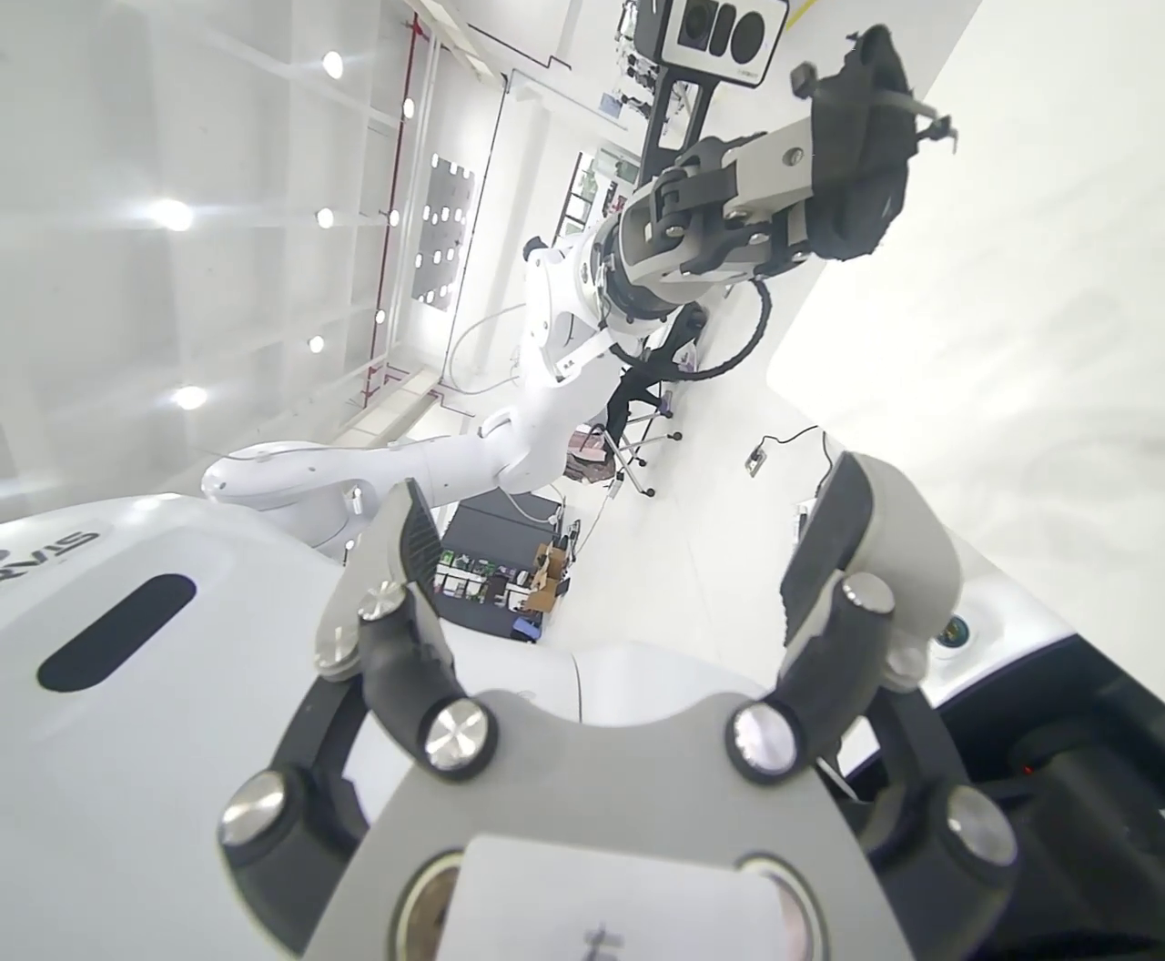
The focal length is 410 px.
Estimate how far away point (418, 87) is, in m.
6.176
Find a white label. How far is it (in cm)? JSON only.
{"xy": [523, 899], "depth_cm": 4.6}
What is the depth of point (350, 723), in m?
0.073
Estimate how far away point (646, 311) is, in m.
0.258
